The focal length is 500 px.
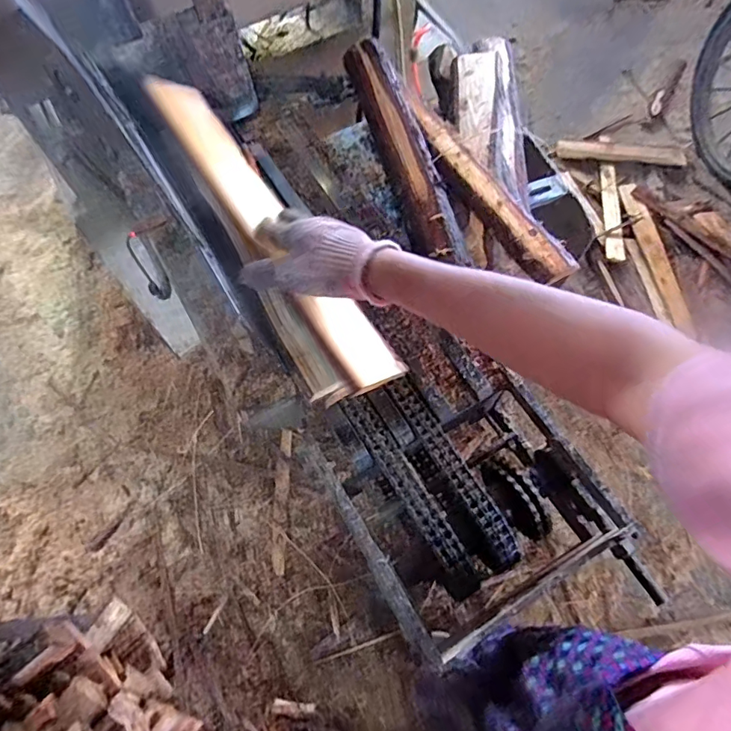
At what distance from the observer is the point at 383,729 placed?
118.9 cm

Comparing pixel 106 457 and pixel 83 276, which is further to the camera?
pixel 83 276

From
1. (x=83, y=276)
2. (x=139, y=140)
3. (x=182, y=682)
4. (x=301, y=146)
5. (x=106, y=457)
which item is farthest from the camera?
(x=83, y=276)

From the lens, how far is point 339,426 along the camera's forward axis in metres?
0.612

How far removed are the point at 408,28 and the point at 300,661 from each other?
1.486 metres

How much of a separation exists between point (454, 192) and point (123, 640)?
1.112 metres

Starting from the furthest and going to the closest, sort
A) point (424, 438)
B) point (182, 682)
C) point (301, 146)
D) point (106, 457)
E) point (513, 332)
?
point (106, 457) → point (182, 682) → point (301, 146) → point (424, 438) → point (513, 332)

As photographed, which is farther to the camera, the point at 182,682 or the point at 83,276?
the point at 83,276

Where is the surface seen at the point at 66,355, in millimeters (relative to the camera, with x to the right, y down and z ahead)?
(-963, -32, 1597)

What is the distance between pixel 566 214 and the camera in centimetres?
172.2

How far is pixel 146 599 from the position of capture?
1302mm

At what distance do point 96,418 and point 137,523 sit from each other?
1.180ft

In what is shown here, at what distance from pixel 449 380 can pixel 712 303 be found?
1477 millimetres

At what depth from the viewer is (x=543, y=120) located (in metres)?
2.033

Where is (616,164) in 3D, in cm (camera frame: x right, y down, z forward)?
(95.2, -76.2, 188.5)

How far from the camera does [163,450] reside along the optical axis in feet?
4.789

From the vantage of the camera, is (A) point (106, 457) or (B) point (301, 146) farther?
(A) point (106, 457)

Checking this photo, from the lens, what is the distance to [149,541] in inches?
53.50

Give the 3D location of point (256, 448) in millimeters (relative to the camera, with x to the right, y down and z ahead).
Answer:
(-318, 244, 1453)

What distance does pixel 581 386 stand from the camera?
37.4 cm

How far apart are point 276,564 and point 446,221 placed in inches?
41.03

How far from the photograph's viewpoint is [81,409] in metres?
1.523

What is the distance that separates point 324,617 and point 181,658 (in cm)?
36.7
